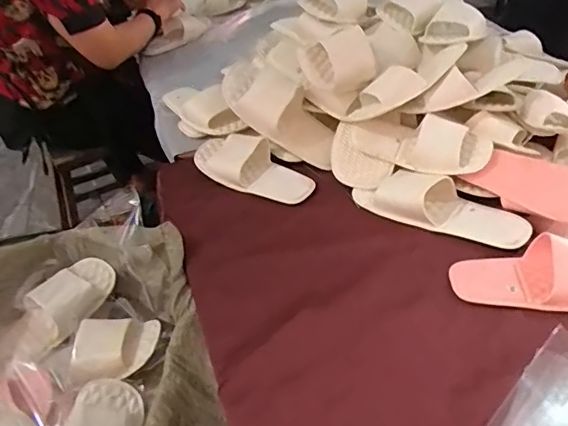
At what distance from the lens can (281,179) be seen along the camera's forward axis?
886 millimetres

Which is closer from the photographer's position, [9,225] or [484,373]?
[484,373]

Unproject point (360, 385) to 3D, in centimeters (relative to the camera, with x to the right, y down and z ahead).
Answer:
(8.9, 20.1, 58.2)

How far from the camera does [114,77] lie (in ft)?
4.233

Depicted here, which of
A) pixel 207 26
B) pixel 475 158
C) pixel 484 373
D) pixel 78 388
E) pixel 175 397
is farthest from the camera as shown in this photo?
pixel 207 26

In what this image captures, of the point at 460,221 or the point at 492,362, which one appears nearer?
the point at 492,362

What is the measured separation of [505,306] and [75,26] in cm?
103.2

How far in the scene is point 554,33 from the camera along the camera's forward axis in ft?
5.052

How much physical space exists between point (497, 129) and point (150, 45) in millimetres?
859

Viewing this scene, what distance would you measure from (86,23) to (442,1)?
2.479 ft

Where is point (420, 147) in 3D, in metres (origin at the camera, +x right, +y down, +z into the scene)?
(0.232, -0.111, 0.845)

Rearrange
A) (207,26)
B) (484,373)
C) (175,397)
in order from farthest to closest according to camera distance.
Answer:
(207,26)
(175,397)
(484,373)

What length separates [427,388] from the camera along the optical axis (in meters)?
0.570

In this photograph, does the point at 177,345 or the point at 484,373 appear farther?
the point at 177,345

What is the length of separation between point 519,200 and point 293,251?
0.379 meters

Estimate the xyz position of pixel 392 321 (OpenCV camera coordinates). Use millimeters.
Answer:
(144, 143, 656)

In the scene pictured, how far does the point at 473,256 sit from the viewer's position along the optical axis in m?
0.737

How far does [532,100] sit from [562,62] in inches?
10.84

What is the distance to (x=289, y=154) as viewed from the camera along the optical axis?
93.9cm

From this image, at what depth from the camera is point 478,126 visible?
0.862m

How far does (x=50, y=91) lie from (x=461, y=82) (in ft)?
3.198

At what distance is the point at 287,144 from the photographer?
0.937 metres

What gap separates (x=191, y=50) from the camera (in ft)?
4.491
